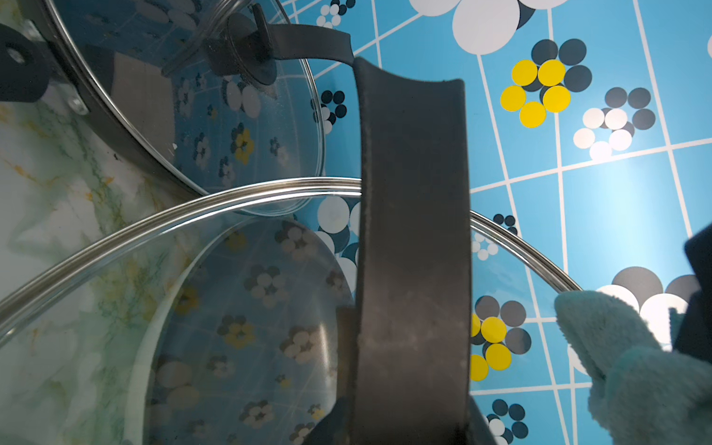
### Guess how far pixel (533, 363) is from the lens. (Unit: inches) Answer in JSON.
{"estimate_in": 15.5}

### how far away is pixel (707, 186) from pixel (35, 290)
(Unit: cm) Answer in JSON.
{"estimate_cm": 58.6}

